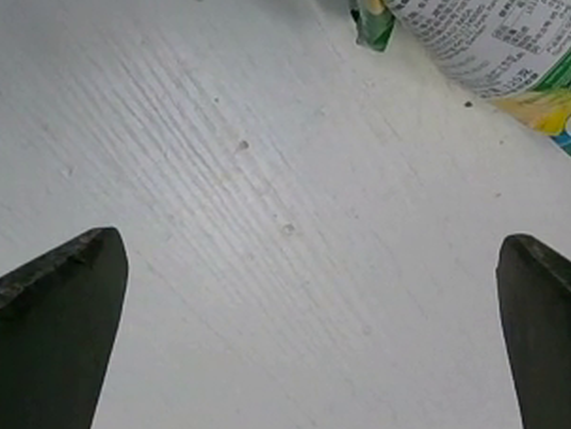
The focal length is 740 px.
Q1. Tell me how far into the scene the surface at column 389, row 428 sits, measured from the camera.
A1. 0.301 meters

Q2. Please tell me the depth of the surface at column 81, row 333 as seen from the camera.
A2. 0.131 meters

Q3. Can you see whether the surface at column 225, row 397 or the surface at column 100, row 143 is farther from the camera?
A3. The surface at column 225, row 397

